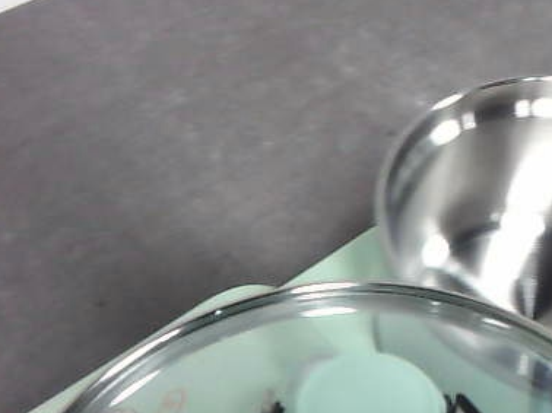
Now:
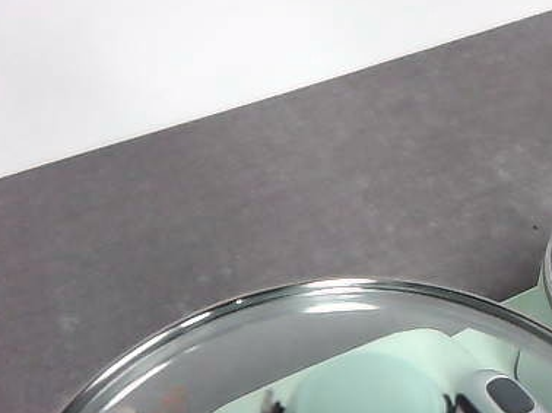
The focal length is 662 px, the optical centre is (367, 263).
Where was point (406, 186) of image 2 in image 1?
[231, 96]
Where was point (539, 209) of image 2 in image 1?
[393, 110]
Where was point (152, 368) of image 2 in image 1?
moved
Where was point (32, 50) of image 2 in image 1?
out of view
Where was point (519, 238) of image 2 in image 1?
[372, 149]
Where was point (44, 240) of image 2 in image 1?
out of view
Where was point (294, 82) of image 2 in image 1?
out of view
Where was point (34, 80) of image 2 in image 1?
out of view
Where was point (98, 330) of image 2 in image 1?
out of view
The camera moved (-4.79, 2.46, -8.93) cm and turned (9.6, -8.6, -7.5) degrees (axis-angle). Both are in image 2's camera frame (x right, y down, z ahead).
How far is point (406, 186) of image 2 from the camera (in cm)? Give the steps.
Same point in image 1: (231, 96)
Lens distortion: small
Without the rotation = (231, 96) rotated by (-9.6, 8.6, 7.5) degrees = (349, 203)
Disparity in x = 349 - 406 = -57 px
Pixels from centre = 349 - 367 = -18 px
Depth = (focal length · move right - pixels from centre · move ahead) / disparity = (662 · (-4.79) - (-18) · (-8.93)) / (-57) = (-3170.98 - 160.74) / (-57) = -3331.72 / (-57) = 58.5 cm
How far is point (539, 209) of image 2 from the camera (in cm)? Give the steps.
Same point in image 1: (393, 110)
Lens distortion: small
Without the rotation = (393, 110) rotated by (-9.6, 8.6, 7.5) degrees = (505, 233)
Disparity in x = 505 - 539 = -34 px
Pixels from centre = 505 - 367 = 138 px
Depth = (focal length · move right - pixels from centre · move ahead) / disparity = (662 · (-4.79) - 138 · (-8.93)) / (-34) = (-3170.98 - (-1232.34)) / (-34) = -1938.64 / (-34) = 57.0 cm
